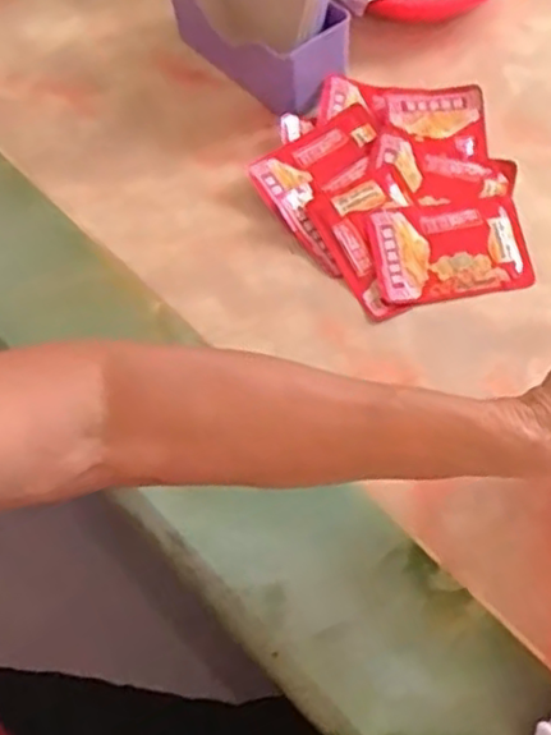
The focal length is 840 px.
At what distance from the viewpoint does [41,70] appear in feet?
2.234

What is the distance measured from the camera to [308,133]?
59.8 cm

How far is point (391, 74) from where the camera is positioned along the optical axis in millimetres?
636

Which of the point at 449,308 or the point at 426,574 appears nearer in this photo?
the point at 426,574

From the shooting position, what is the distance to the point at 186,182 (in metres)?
0.610

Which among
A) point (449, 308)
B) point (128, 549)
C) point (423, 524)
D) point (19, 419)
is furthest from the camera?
point (128, 549)

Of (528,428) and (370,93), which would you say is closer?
(528,428)

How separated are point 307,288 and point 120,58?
0.282 metres

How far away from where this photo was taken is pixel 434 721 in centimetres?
40.5

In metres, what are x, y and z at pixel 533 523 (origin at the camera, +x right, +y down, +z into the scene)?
(0.142, 0.086, 0.451)

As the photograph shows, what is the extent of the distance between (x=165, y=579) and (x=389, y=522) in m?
0.548

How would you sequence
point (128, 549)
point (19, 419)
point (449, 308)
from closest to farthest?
point (19, 419) < point (449, 308) < point (128, 549)

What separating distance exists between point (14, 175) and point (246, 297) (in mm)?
199

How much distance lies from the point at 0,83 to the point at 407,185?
13.17 inches

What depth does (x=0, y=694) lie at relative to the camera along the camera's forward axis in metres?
0.547

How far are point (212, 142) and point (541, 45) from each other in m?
0.271

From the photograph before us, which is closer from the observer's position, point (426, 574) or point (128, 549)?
point (426, 574)

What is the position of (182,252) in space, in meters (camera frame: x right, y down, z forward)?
(-0.062, -0.079, 0.580)

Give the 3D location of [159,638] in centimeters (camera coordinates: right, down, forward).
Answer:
(-12.5, 29.7, 93.7)

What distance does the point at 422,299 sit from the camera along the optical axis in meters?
0.529

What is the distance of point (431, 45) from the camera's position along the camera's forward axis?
2.162 feet

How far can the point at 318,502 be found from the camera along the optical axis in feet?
1.543

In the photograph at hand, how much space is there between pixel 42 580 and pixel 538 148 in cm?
69.4
